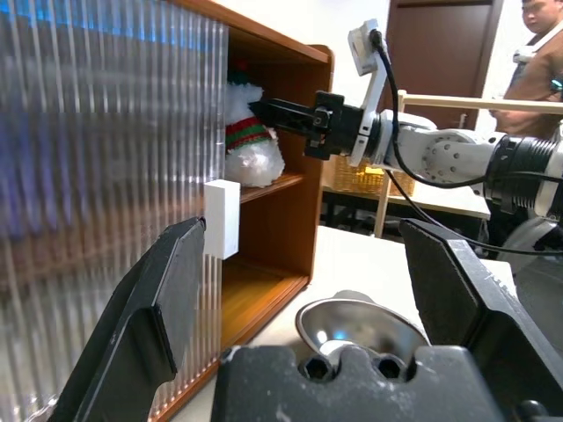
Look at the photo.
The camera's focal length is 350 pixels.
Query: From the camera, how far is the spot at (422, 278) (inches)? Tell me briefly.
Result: From where the picture was taken, the spot at (422, 278) is about 3.7 in away.
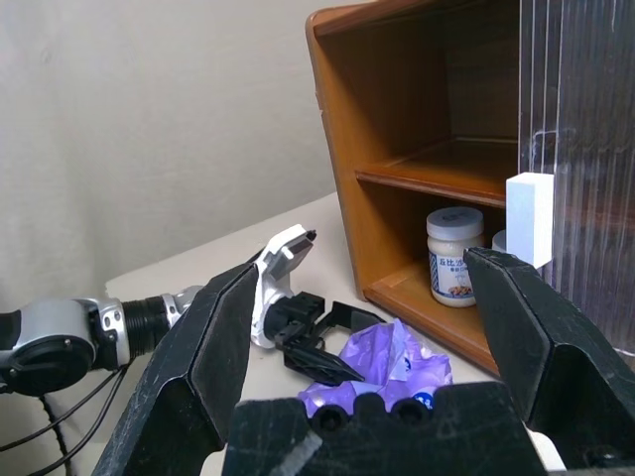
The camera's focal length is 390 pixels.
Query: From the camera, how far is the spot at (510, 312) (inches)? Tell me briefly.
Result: From where the picture was taken, the spot at (510, 312) is about 3.2 in away.
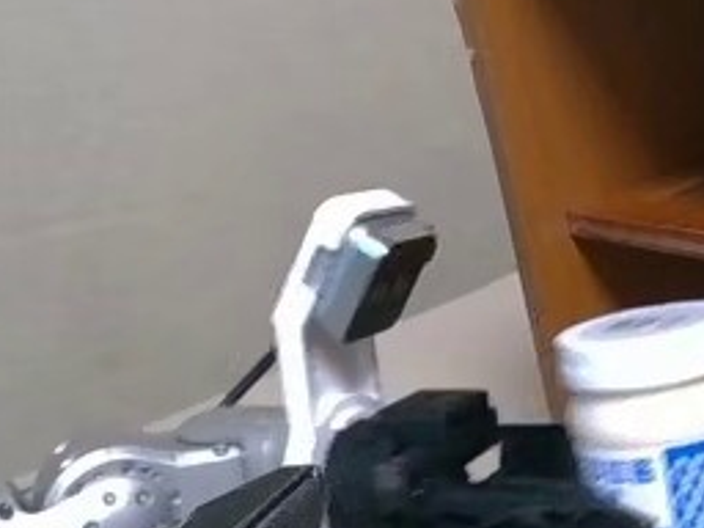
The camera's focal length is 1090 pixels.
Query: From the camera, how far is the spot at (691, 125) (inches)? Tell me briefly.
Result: From where the picture was taken, the spot at (691, 125) is about 16.5 in away.
